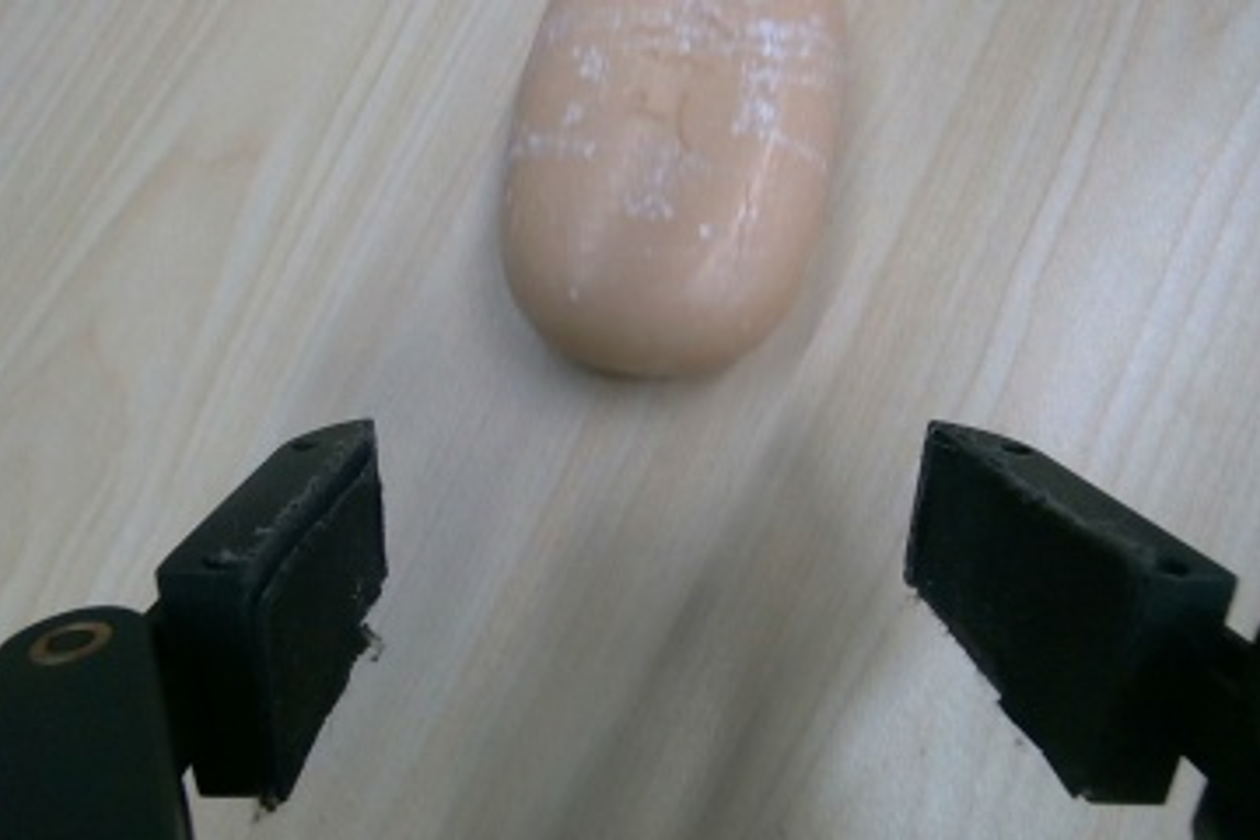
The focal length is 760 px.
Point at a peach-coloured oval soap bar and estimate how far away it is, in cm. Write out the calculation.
Position in the image: (677, 110)
Endpoints: (509, 187), (827, 187)
Apparent span = 827 - 509 = 318 px
True span ≈ 5.5 cm
Distance from the camera = focal length · true span / apparent span = 760 · 5.5 / 318 = 13.1 cm
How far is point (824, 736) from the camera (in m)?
0.13
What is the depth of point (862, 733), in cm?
13.0
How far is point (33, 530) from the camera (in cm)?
15.8
